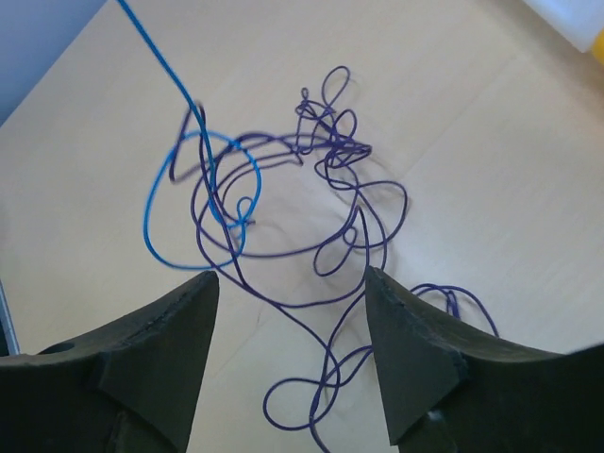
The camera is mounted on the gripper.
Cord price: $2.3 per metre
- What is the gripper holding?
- Nothing, its fingers are open.
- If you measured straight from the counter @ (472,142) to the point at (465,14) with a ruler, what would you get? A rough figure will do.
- 4 in
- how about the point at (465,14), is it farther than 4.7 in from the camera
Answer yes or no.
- yes
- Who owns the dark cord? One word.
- Unknown
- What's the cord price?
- The cord costs $2.3 per metre.
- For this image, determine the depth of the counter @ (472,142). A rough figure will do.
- 9 in
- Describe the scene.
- A tangled dark purple-blue cord lies in loops on a pale beige surface, with a brighter blue cord coming in from the upper left. Two black gripper fingers reach in from the bottom edge. Part of a white and yellow object shows in the top right corner.
